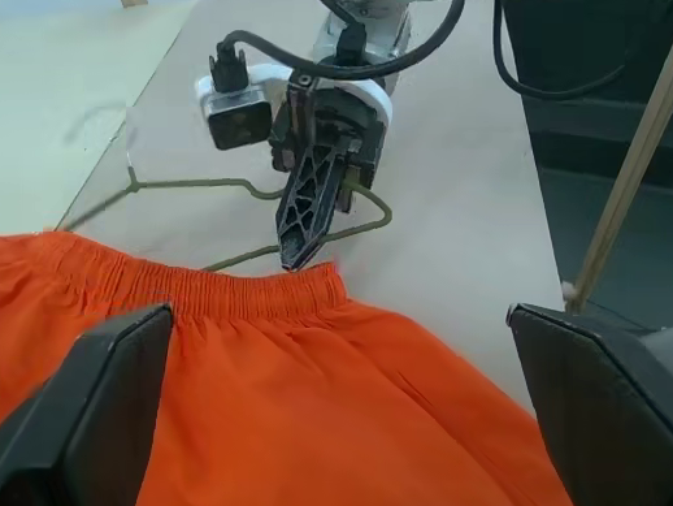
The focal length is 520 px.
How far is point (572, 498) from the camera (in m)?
0.084
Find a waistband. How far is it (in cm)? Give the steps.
Position in the image: (126, 281)
Edge pixels: (41, 266), (344, 302)
Apparent size = √((344 − 41)² + (302 − 266)²) = 305 px
Real size ≈ 21.3 cm
Depth = focal length × real size ÷ apparent size = 520 × 21.3 ÷ 305 = 36.3 cm
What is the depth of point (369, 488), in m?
0.260
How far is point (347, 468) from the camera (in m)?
0.268
